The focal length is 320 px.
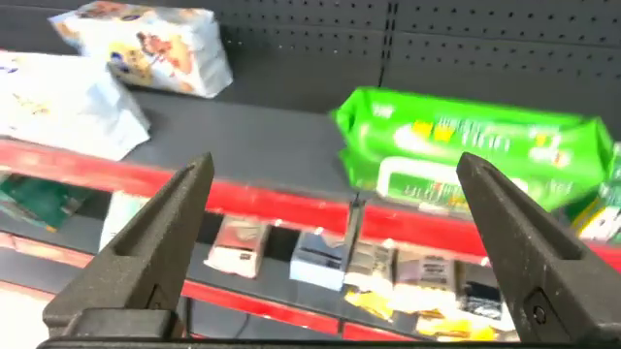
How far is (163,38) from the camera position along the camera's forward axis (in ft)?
1.386

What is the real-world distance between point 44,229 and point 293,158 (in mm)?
822

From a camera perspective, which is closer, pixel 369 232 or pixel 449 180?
pixel 449 180

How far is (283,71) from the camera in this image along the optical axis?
0.526 metres

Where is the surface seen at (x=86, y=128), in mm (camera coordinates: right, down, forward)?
(-257, -54, 367)

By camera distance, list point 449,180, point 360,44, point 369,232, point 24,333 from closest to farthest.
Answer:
point 449,180 < point 369,232 < point 360,44 < point 24,333

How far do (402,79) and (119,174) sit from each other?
1.413 ft

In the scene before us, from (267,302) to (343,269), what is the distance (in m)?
0.182

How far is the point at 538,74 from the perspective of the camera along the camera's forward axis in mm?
479

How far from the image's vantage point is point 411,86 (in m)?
0.490

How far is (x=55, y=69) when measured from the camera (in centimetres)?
36.1

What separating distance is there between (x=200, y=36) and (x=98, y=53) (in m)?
0.178

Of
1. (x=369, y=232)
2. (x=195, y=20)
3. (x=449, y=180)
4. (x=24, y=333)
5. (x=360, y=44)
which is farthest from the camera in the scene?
(x=24, y=333)

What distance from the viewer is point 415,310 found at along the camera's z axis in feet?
2.061

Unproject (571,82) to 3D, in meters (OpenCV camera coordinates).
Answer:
(0.385, -0.136, 0.471)

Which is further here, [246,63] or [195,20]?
[246,63]

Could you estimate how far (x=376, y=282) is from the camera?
26.24 inches

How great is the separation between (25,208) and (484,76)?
3.301 ft

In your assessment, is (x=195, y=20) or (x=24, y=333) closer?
(x=195, y=20)

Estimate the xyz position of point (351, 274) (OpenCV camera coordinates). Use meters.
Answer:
(0.088, 0.212, 0.678)

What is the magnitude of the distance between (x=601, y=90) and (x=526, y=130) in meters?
0.321

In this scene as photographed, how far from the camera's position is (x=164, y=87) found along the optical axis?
1.576 ft

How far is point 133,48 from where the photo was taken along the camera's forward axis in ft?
1.463
